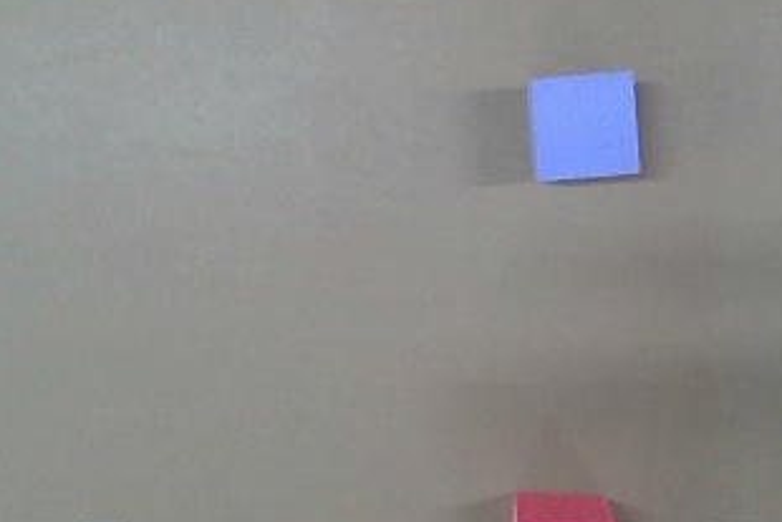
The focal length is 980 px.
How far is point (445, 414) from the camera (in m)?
0.649
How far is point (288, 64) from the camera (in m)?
0.633
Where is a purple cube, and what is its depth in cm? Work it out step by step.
Pixel: (586, 117)
Endpoints: (533, 130), (637, 123)
Apparent size = sqrt((637 - 533)^2 + (130 - 123)^2) = 104 px
Real size: about 6.1 cm
Depth = focal length * real size / apparent size = 980 * 6.1 / 104 = 57.5 cm
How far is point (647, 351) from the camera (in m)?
0.647
